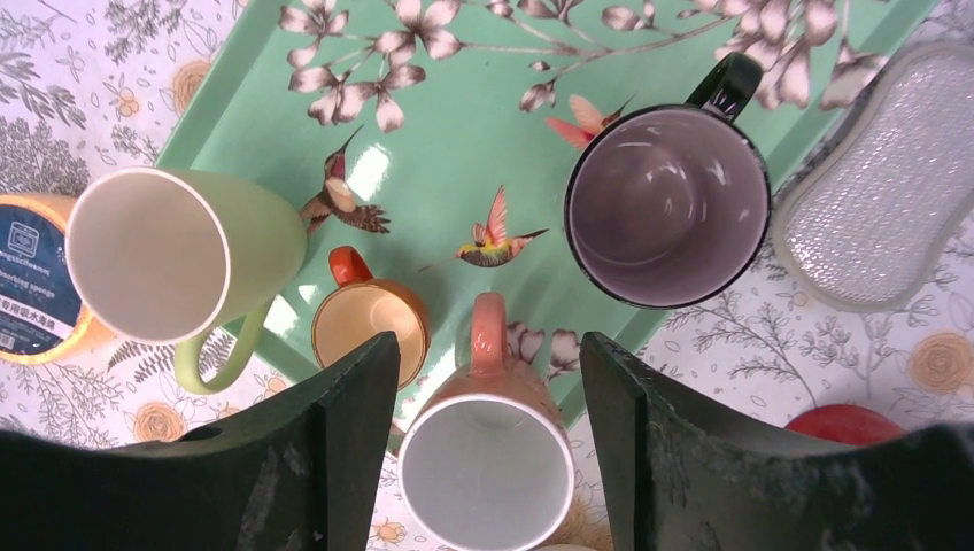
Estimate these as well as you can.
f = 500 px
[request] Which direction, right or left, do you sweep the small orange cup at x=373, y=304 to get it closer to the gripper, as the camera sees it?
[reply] Right
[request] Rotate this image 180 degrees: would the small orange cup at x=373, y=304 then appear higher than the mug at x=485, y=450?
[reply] No
